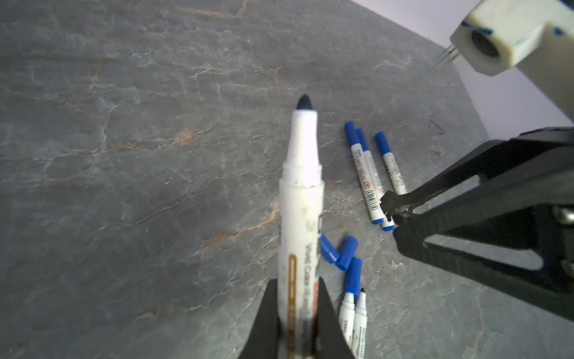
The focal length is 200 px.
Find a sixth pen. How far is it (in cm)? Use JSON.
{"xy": [302, 192], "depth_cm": 5.7}
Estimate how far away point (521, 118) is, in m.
0.49
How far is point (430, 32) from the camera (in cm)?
56.9
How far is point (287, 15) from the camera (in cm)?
33.4
